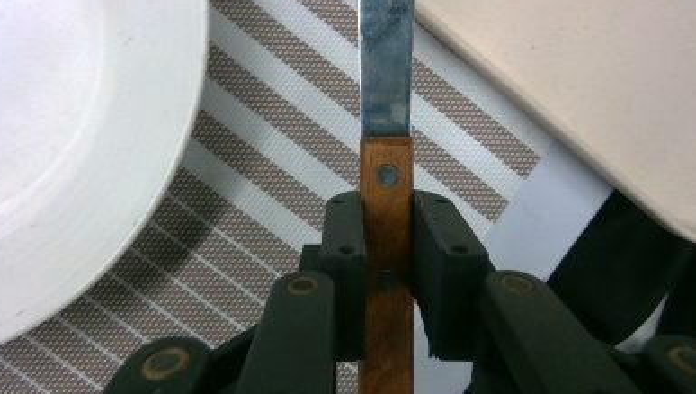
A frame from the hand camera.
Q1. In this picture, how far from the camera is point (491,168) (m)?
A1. I'd estimate 0.16 m.

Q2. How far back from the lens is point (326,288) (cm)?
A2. Estimated at 7 cm.

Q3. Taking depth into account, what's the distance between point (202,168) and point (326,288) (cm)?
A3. 11 cm or so.

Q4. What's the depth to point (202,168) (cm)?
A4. About 16 cm.

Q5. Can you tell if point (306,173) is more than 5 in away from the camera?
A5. yes

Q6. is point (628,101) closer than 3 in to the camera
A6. no

